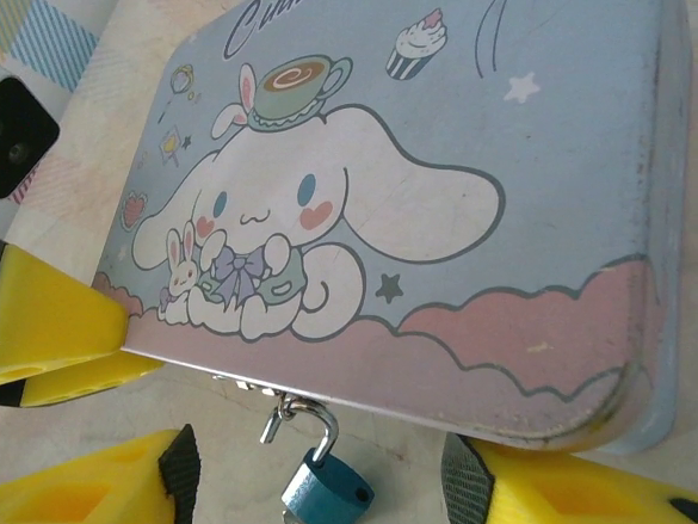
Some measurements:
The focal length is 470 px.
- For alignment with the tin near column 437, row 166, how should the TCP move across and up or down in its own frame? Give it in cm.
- Shift 2.2cm right and 5.3cm up.
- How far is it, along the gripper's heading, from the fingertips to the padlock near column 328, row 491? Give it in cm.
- 3.2cm more.
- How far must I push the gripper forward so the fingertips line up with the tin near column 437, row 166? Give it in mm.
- Close to 18mm.
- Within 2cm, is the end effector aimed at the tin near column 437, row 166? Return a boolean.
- false
